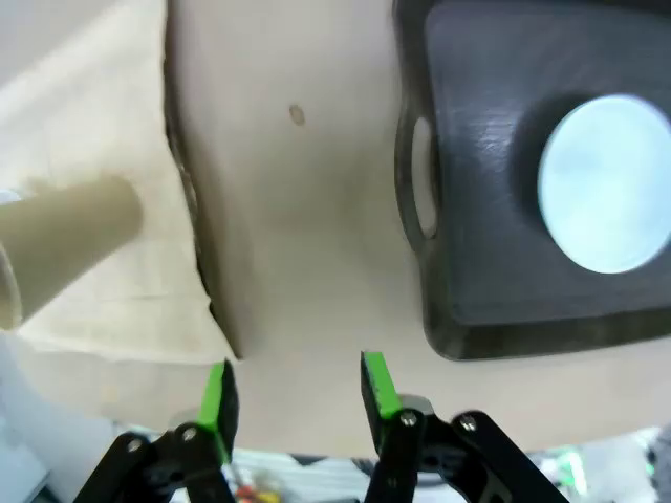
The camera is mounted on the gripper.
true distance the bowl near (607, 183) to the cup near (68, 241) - 35.8 centimeters
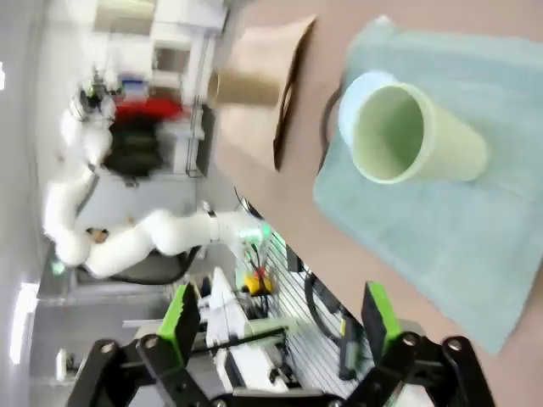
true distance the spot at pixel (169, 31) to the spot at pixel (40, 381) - 418.8 centimeters
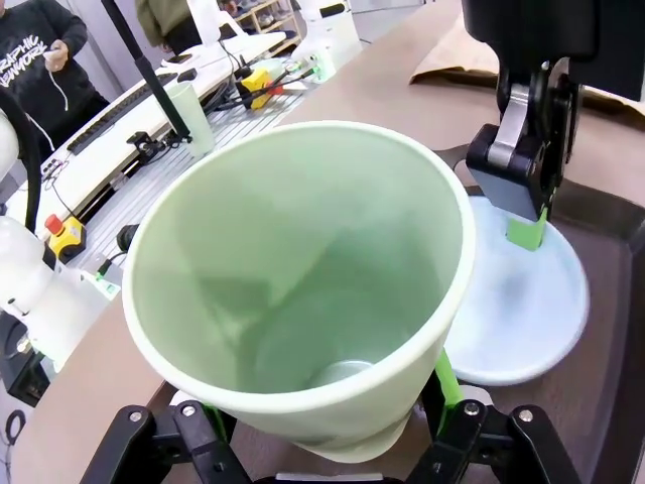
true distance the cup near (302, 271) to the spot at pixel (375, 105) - 35.8 centimeters
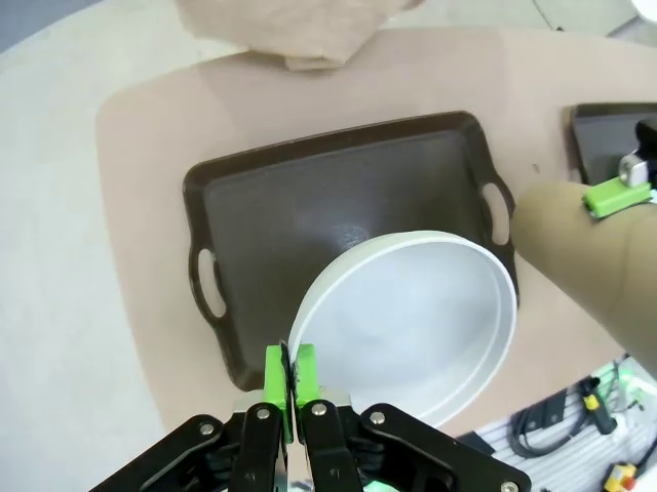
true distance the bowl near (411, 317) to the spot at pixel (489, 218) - 35.7 centimeters
